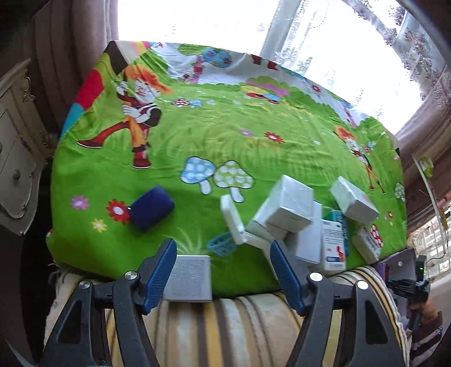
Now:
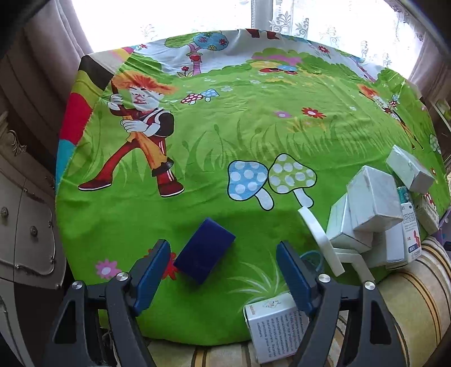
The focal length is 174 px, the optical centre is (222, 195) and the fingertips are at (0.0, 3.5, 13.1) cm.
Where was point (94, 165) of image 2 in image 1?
[93, 130]
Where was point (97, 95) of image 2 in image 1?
[110, 78]
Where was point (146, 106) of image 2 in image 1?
[144, 98]
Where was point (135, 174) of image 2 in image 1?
[120, 146]
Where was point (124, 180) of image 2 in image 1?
[111, 147]
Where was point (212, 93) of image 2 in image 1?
[198, 103]
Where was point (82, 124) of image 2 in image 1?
[93, 96]
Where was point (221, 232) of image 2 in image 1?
[164, 197]
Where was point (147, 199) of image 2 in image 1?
[123, 166]
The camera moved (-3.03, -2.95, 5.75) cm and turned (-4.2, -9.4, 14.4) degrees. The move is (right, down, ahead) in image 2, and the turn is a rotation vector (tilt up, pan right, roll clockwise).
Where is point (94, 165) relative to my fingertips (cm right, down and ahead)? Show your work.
Same point in image 1: (93, 130)
Lens distortion: too large to triangulate
Depth ≈ 15.7 cm
Right of the camera ≈ -14.6 cm
Down from the camera ≈ -3.5 cm
From the fingertips = (right, down, depth) - fingertips = (-14.6, -3.5, 15.7) - (0.0, 3.5, 13.1) = (-14.6, -7.0, 2.6) cm
Between the fingers? no
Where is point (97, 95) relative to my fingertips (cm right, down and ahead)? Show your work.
Same point in image 1: (110, 78)
Lens distortion: too large to triangulate
Depth ≈ 16.8 cm
Right of the camera ≈ -17.8 cm
Down from the camera ≈ -14.1 cm
From the fingertips = (right, down, depth) - fingertips = (-17.8, -14.1, 16.8) - (0.0, 3.5, 13.1) = (-17.8, -17.6, 3.7) cm
Between the fingers? no
